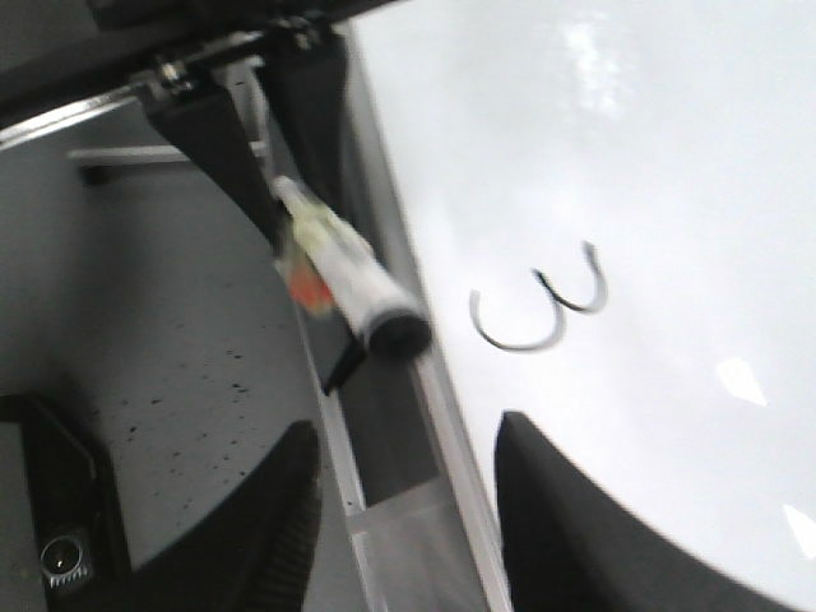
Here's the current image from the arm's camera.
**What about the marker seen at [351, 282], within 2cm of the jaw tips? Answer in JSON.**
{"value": false}

